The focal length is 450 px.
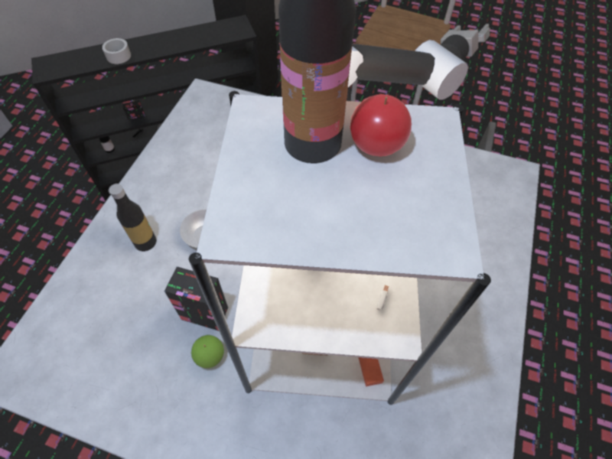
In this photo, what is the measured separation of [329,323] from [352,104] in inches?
14.36

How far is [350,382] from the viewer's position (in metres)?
1.015

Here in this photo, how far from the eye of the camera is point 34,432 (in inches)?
72.21

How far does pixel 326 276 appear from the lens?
0.824m

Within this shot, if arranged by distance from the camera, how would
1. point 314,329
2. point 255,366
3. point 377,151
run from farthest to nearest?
point 255,366 > point 314,329 > point 377,151

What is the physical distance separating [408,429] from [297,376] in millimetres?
261

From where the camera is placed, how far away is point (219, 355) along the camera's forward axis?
100.5 cm

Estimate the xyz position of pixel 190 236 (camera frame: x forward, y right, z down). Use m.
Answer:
(1.217, -0.311, 0.019)

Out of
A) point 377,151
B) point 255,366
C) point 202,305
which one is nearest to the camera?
point 377,151

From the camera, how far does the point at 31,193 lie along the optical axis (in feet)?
8.128

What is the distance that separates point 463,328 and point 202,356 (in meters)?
0.618

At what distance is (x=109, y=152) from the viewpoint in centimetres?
219.3

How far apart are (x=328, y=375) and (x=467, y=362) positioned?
32.4 cm

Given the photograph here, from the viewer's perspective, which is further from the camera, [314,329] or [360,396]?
[360,396]

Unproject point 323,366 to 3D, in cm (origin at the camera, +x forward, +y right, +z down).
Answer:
(103.5, 3.9, 31.1)

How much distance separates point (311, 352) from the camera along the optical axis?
75.2 cm

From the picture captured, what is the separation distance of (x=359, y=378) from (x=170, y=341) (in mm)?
447

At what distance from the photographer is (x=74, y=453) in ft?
5.889

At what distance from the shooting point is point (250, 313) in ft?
2.575

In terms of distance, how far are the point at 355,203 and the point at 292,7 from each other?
0.226 m

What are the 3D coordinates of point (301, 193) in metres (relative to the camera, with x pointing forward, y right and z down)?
(0.551, -0.005, -0.043)

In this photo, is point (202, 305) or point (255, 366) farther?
point (255, 366)
